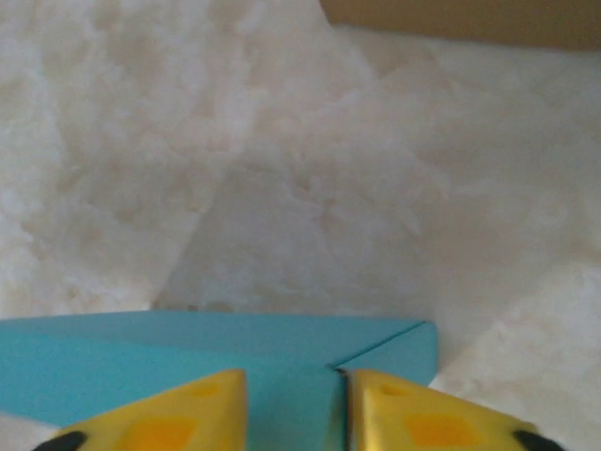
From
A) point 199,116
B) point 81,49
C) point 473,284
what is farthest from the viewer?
point 81,49

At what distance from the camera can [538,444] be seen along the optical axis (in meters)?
0.060

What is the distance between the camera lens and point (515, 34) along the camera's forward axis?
19.2 cm

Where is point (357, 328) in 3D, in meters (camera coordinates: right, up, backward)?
(0.023, -0.042, -0.165)

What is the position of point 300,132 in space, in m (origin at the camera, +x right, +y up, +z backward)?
(0.000, 0.057, -0.252)

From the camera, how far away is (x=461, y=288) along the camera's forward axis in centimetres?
20.3

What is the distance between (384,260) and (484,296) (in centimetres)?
5.3

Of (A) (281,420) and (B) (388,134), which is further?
(B) (388,134)

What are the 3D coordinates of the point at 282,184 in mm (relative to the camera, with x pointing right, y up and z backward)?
(-11, 25, -254)

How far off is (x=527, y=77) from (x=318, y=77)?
0.113m

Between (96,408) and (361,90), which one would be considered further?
(361,90)

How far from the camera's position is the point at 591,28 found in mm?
171

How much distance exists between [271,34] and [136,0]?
14.3 cm

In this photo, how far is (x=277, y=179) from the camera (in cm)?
25.7

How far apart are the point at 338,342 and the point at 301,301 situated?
116mm

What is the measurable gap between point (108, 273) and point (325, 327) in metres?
0.221

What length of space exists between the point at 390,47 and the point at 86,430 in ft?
0.755

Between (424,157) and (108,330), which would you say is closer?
(108,330)

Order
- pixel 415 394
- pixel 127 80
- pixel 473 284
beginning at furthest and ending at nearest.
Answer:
pixel 127 80 → pixel 473 284 → pixel 415 394

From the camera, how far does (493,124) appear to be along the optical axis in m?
0.203

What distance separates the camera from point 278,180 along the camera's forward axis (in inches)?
10.09

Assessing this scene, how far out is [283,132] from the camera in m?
0.257

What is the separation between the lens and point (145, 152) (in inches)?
12.26
